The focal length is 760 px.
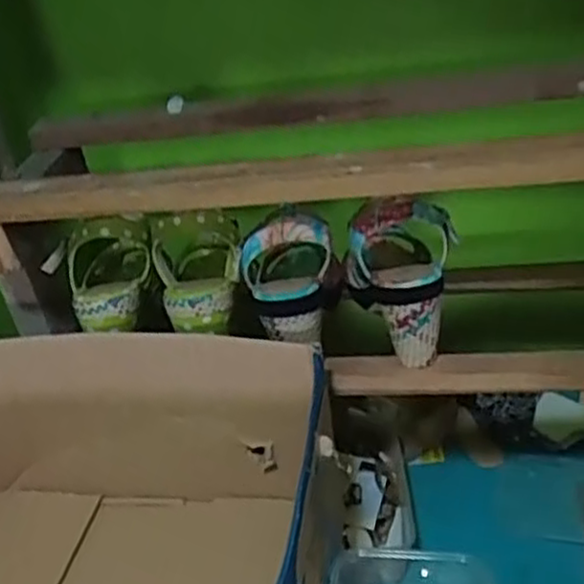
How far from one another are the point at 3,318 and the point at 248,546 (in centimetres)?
36.6

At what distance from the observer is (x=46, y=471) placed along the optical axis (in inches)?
28.29

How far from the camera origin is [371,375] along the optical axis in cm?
66.5

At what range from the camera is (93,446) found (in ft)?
2.309

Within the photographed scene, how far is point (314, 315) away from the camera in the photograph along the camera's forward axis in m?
0.625

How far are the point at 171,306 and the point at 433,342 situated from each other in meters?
0.226

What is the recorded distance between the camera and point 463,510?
804 millimetres

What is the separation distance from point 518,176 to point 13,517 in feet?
1.820

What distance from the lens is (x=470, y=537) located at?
776mm

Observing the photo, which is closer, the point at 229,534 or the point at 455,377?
the point at 455,377

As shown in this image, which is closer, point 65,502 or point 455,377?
point 455,377

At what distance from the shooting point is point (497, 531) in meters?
0.780

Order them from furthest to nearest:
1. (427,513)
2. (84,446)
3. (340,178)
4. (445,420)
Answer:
(445,420)
(427,513)
(84,446)
(340,178)

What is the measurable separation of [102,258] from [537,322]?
0.531 meters

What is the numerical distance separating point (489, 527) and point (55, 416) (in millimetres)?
452

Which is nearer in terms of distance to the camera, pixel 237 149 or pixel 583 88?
pixel 583 88

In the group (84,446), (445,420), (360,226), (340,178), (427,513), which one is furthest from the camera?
(445,420)

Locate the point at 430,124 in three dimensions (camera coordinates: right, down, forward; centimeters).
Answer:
(13.1, -15.8, 73.1)

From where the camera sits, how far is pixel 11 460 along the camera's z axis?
71.5 cm

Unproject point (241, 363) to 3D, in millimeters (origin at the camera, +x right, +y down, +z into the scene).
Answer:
(-42, 60, 631)

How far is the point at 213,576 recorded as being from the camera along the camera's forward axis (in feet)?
2.767

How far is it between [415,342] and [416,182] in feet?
0.482

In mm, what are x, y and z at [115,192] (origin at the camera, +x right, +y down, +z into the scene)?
(-139, -78, 596)
